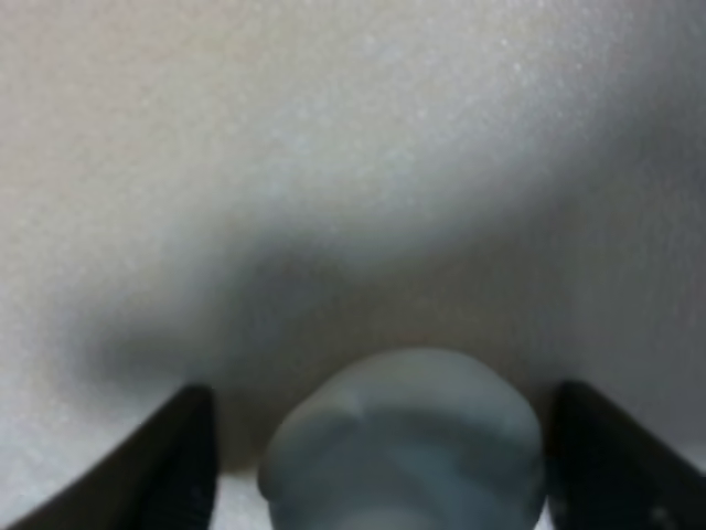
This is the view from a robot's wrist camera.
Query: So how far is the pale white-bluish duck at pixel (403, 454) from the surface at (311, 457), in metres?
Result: Roughly 0.014 metres.
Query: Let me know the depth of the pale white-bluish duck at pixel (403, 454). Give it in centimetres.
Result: The depth is 9.7 centimetres.
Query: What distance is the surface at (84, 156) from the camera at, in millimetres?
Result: Around 110 millimetres.
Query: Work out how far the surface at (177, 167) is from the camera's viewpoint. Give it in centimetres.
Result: Roughly 11.0 centimetres from the viewpoint.
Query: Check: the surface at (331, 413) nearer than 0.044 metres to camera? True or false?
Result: False.
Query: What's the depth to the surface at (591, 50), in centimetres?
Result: Somewhere near 10.3 centimetres.
